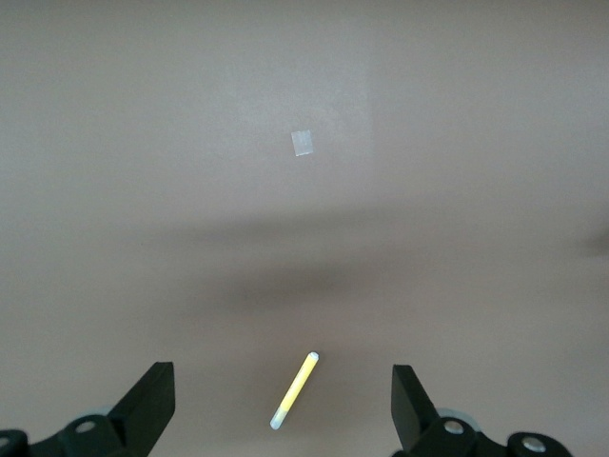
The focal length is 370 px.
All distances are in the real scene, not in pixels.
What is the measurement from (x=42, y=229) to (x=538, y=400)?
76.4 cm

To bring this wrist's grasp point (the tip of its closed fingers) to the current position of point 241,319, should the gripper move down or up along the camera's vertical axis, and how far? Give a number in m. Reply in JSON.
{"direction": "down", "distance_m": 0.060}

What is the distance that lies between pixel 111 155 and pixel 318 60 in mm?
287

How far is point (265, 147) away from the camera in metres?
0.474

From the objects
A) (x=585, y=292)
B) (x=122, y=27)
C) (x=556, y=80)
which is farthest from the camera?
(x=585, y=292)

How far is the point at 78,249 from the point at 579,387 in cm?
76.7

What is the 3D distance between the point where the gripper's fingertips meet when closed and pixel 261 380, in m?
0.411

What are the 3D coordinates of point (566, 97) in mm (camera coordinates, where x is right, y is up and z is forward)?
(341, 178, 481)

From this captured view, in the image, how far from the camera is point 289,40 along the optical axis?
45.1cm

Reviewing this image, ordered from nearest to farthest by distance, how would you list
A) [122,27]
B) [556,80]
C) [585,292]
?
[122,27], [556,80], [585,292]

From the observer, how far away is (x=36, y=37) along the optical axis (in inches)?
17.15

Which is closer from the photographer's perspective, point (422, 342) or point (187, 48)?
point (187, 48)

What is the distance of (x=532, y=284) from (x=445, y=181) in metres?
0.205

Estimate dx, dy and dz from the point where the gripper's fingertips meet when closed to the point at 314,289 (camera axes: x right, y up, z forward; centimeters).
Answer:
(2.0, -1.8, 35.2)

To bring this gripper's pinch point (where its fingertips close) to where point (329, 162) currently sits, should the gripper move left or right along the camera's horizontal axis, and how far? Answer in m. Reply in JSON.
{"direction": "right", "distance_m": 0.039}

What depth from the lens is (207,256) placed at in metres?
0.499

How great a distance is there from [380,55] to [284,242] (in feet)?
0.878

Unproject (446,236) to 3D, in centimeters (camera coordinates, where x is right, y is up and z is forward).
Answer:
(19.3, -0.5, 51.1)

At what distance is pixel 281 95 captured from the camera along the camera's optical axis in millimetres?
463

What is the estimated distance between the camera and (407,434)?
0.126 m

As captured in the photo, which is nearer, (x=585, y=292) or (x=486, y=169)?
(x=486, y=169)

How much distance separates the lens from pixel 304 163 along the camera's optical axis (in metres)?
0.481

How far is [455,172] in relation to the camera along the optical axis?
494 mm

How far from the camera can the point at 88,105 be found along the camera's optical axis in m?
0.453

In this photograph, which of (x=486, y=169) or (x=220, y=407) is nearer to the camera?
(x=486, y=169)

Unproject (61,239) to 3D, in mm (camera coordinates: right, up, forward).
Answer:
(-326, -9, 485)

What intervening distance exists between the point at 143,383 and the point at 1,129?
0.492 m
